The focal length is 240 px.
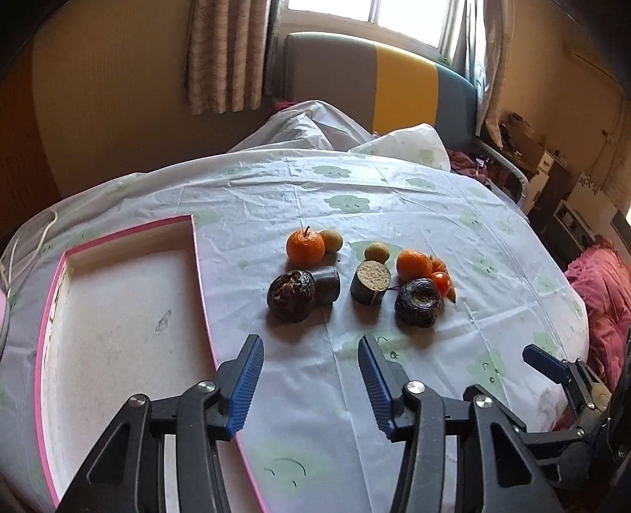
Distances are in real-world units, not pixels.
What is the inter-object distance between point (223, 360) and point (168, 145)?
46.89 inches

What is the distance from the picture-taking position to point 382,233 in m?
0.299

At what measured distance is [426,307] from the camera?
0.202 metres

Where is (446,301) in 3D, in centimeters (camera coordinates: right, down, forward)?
(15.1, 2.9, 23.7)

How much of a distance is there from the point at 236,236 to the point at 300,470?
23.7 centimetres

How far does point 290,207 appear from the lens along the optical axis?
0.309 metres

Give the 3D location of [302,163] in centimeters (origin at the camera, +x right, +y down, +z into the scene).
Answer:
(-1.3, -19.3, 38.8)

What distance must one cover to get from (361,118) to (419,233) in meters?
0.845

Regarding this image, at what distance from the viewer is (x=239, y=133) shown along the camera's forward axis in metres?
0.915

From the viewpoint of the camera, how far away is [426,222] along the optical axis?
0.330 meters

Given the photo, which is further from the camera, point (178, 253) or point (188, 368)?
point (178, 253)

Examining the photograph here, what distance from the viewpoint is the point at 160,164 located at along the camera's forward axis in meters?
0.962

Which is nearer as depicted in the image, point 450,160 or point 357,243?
point 357,243

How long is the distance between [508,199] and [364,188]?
1194 mm

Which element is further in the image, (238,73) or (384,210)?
(238,73)

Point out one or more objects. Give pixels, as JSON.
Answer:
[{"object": "shallow pink-rimmed white tray", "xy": [194, 271]}]

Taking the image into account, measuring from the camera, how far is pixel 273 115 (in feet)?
2.288

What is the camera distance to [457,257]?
290mm
